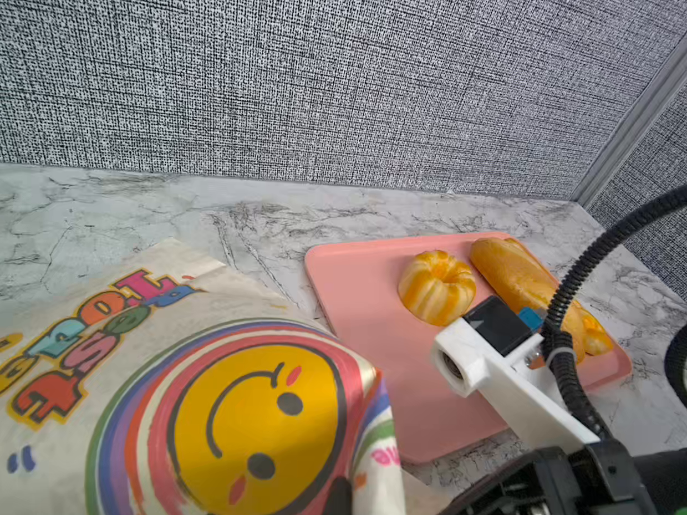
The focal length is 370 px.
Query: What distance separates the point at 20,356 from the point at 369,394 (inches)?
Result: 6.0 inches
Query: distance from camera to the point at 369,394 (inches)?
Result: The depth is 4.5 inches.
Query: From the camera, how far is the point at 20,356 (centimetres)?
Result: About 15.8 centimetres from the camera.
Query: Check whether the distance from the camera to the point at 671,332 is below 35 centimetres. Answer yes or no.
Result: no
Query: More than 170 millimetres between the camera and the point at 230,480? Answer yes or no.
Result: no
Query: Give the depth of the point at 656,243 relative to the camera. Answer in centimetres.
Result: Depth: 74.3 centimetres.
